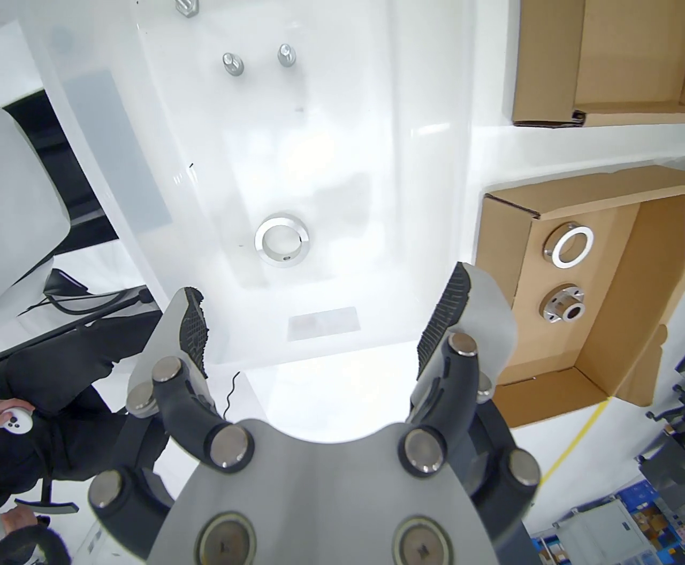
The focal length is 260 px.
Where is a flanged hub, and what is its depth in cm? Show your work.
Location: (563, 304)
Opposite edges: (540, 304), (583, 302)
Apparent size = √((583 − 540)² + (304 − 302)²) = 43 px
Actual size ≈ 4.7 cm
Depth = focal length × actual size / apparent size = 260 × 4.7 / 43 = 28.4 cm
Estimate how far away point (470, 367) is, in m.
0.073
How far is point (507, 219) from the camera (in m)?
0.214
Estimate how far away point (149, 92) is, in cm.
18.3
